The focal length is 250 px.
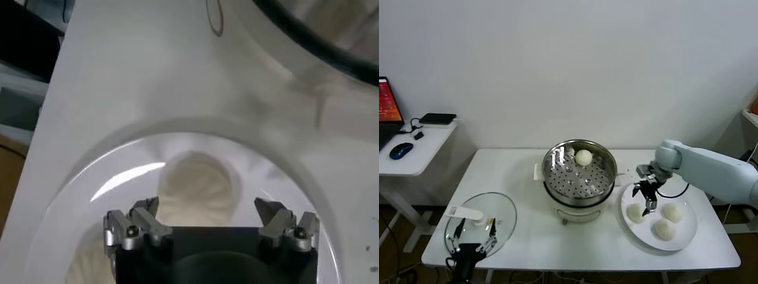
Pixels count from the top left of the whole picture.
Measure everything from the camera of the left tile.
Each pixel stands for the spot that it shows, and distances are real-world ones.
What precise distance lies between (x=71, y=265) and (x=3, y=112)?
80.3cm

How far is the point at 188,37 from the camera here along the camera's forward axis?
0.304m

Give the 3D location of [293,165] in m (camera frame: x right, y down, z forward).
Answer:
(0.118, 0.027, 0.281)

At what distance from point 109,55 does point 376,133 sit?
0.325 metres

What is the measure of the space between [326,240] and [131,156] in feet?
0.713

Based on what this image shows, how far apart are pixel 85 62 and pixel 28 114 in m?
0.687

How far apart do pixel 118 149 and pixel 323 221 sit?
23.6cm

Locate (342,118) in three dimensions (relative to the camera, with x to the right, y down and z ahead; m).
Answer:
(0.175, -0.027, 0.284)

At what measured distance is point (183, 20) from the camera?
12.09 inches

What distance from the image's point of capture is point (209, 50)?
30.1 centimetres

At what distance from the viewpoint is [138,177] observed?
0.274 m

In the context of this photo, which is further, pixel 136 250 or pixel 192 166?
pixel 192 166

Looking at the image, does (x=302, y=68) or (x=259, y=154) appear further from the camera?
(x=302, y=68)

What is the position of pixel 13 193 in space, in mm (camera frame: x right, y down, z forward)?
(-734, 214, 1064)

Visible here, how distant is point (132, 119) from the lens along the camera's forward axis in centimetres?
29.7

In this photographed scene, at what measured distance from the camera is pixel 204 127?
29.1 cm

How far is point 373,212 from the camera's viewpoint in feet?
0.889

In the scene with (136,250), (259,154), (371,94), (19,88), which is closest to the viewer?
(136,250)

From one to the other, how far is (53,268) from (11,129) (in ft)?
2.510

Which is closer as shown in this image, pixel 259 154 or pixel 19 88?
pixel 259 154

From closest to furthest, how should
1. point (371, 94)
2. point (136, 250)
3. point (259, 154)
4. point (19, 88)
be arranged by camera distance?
point (136, 250) < point (259, 154) < point (371, 94) < point (19, 88)

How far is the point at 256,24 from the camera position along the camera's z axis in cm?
29.9

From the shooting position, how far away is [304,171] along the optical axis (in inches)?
11.02
